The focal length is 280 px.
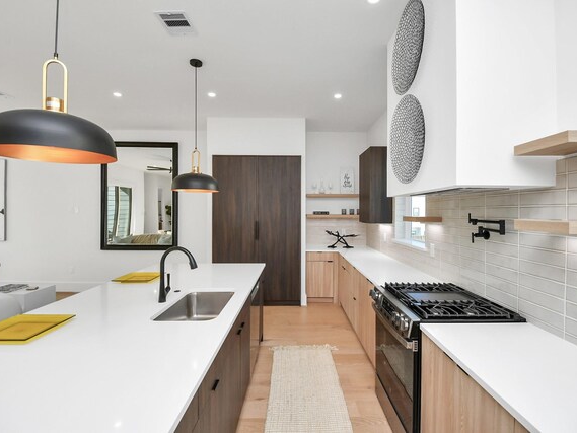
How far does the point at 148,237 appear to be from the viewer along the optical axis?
17.0 feet

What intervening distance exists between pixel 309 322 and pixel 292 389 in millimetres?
1431

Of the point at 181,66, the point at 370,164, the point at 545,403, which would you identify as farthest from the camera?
the point at 370,164

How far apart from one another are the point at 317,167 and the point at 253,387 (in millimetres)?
3690

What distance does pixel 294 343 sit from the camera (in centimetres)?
315

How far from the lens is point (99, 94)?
12.1 ft

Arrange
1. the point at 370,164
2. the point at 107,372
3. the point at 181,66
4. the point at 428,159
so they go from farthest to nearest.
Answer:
the point at 370,164, the point at 181,66, the point at 428,159, the point at 107,372

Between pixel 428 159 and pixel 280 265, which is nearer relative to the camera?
pixel 428 159

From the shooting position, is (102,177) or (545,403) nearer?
(545,403)

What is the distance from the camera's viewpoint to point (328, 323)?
3.70 meters

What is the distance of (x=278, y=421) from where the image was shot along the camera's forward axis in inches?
78.2

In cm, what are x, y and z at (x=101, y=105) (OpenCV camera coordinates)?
(-258, -154, 406)

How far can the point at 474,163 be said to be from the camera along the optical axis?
131 cm

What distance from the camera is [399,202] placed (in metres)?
3.76

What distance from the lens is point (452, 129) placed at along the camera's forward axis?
135 centimetres

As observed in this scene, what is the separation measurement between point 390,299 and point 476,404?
797 mm

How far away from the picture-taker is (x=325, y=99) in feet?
12.1

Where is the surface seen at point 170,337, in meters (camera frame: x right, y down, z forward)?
(-0.52, 0.54, 1.30)

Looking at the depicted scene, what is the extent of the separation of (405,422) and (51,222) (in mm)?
6235

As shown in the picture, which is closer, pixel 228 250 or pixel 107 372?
pixel 107 372

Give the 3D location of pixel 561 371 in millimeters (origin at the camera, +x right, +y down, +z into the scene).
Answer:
(1010, 573, 1014)

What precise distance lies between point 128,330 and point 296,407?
142 centimetres

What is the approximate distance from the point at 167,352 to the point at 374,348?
188 centimetres
